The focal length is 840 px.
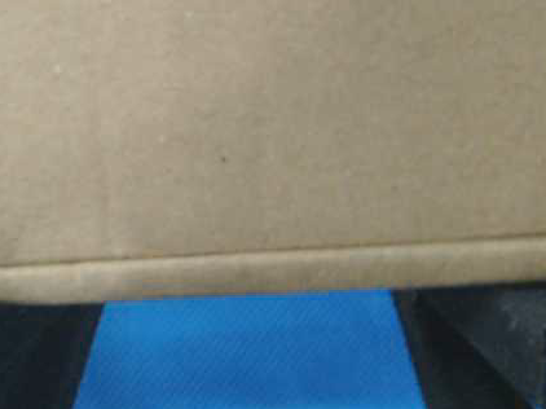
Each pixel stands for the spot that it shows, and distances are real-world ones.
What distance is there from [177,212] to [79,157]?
0.040 ft

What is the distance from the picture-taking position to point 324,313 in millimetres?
204

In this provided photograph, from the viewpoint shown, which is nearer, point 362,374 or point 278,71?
point 278,71

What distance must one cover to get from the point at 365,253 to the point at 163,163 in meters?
0.023

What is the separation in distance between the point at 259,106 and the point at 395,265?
2.2 centimetres

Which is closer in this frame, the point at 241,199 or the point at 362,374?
the point at 241,199

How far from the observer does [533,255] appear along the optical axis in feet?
0.297

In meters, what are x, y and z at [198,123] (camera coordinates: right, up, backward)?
(-0.008, 0.008, -0.088)

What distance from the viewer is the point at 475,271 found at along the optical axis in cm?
9.6

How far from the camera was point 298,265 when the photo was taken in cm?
9.5

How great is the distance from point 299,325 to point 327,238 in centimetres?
11.2

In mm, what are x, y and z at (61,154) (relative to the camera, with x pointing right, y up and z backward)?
(-23, 5, -89)

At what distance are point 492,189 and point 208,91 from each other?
33 mm

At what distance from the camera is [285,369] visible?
206 millimetres

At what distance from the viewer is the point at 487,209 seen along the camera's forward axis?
3.69 inches

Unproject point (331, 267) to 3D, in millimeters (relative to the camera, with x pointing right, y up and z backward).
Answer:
(6, -6, -86)

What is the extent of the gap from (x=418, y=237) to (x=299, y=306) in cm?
11.0

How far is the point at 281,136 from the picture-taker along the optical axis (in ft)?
0.292

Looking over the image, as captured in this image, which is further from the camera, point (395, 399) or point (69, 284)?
point (395, 399)

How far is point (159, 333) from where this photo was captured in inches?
7.98

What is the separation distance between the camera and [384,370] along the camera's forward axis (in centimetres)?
20.7
